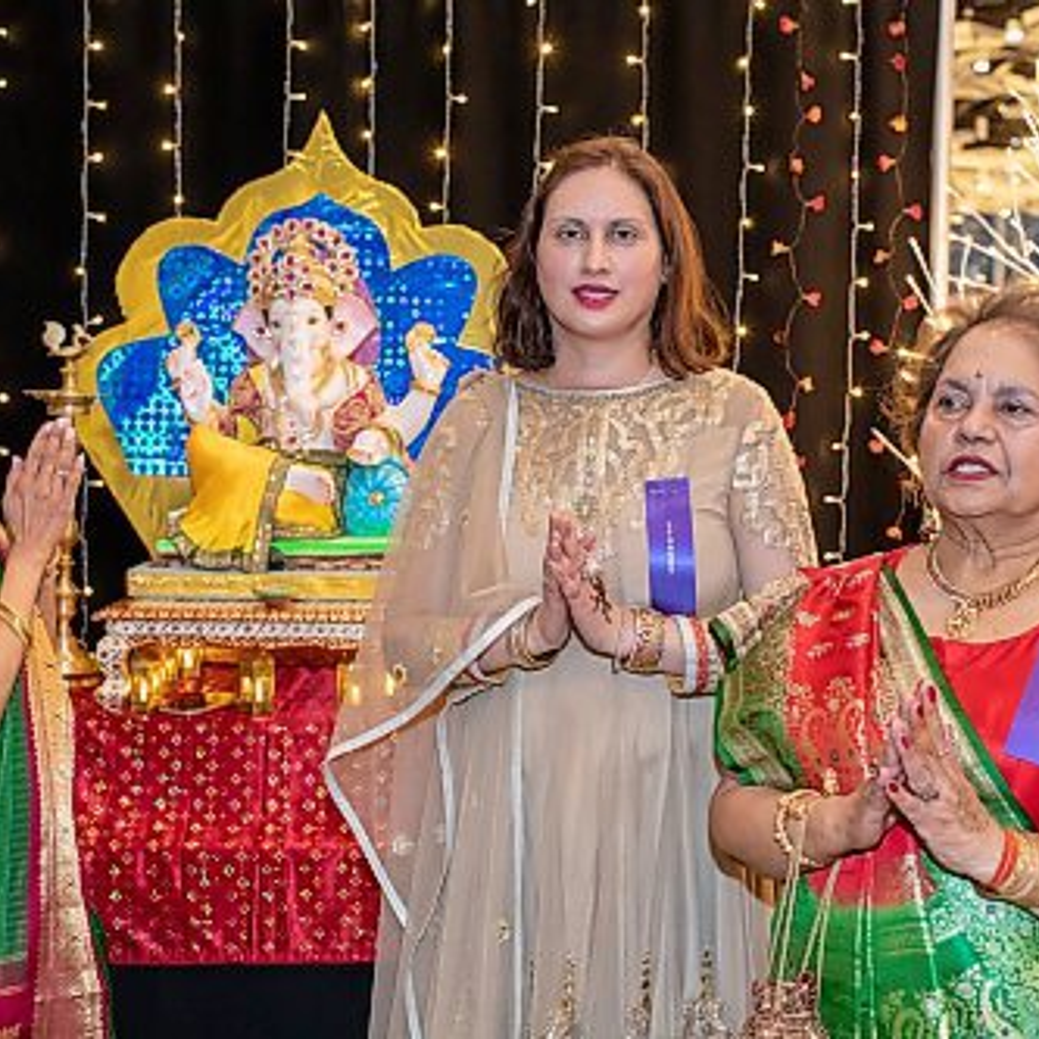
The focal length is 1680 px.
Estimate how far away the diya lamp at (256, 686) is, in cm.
362.1
